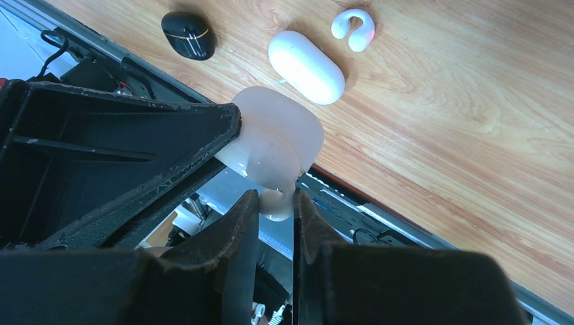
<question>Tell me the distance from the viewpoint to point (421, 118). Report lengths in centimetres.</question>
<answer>22 centimetres</answer>
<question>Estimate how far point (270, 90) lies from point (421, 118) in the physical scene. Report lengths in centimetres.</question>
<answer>13 centimetres</answer>
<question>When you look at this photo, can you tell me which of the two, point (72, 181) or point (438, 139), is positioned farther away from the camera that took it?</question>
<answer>Point (438, 139)</answer>
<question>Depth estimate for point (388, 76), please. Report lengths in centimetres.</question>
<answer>21 centimetres</answer>
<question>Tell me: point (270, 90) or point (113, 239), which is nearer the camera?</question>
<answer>Point (113, 239)</answer>
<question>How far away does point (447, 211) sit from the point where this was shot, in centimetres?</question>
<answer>29 centimetres</answer>
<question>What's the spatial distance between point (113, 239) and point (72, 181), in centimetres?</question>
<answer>3 centimetres</answer>
